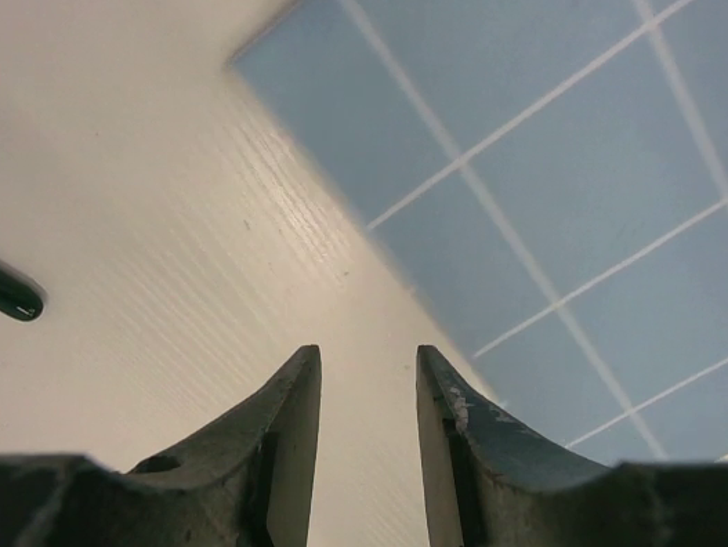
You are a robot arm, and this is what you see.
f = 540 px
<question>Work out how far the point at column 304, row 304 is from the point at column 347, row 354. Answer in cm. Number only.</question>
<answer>3.3</answer>
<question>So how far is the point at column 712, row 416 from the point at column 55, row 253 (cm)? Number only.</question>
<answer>32.8</answer>
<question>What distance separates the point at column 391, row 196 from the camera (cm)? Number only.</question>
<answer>21.8</answer>
